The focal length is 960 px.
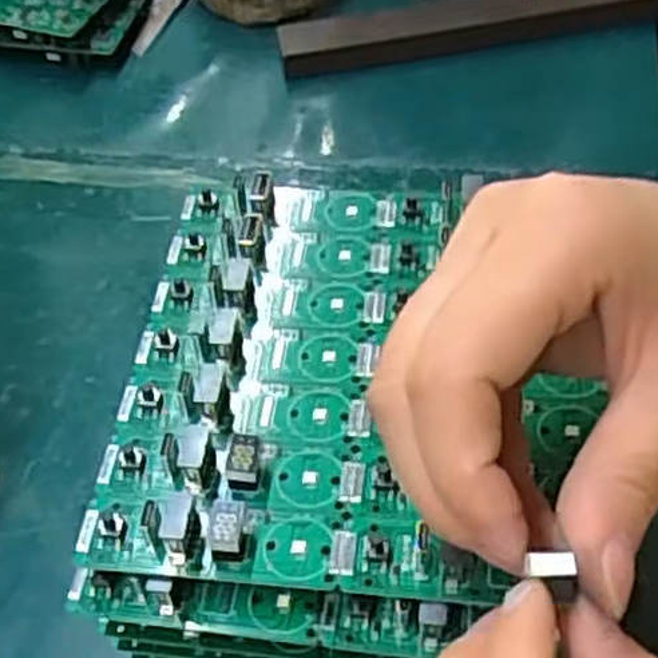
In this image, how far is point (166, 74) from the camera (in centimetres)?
55.4

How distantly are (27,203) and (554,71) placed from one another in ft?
0.93

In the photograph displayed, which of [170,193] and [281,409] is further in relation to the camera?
[170,193]

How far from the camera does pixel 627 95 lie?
0.51 m

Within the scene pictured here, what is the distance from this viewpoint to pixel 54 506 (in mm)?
364

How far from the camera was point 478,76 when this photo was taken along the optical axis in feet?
1.76

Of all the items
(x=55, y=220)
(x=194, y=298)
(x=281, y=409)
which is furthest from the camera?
(x=55, y=220)

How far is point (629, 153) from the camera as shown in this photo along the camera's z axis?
48.7cm

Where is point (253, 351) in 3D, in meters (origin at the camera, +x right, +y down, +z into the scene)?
(-0.023, 0.007, 0.289)

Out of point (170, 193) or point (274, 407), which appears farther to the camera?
point (170, 193)

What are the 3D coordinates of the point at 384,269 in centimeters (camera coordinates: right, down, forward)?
(1.7, -1.8, 30.8)

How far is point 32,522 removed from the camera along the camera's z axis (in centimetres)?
35.9

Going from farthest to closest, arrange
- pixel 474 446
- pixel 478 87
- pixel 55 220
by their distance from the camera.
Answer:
pixel 478 87, pixel 55 220, pixel 474 446

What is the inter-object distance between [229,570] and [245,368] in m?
0.07

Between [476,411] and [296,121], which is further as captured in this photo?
[296,121]

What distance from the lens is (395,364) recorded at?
0.644 feet

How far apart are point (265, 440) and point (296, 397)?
0.056 ft

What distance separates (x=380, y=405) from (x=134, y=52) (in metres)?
0.43

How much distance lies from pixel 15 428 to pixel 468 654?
270 mm

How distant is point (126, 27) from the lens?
0.57 meters

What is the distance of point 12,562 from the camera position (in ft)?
1.14

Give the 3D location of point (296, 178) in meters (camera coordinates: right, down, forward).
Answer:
(-0.017, -0.074, 0.492)

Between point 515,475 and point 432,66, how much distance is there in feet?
1.23
